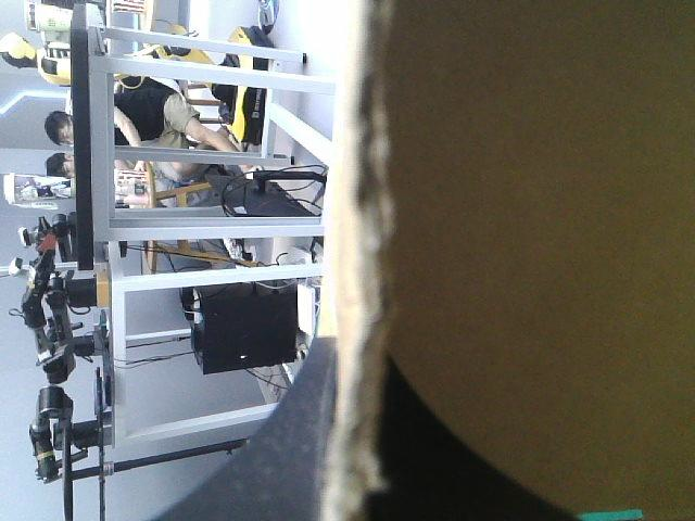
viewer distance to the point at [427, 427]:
79 mm
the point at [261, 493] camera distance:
64 mm
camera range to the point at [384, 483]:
65 mm
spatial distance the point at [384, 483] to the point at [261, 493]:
15 mm
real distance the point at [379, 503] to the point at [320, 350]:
47 mm
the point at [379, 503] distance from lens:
62 mm
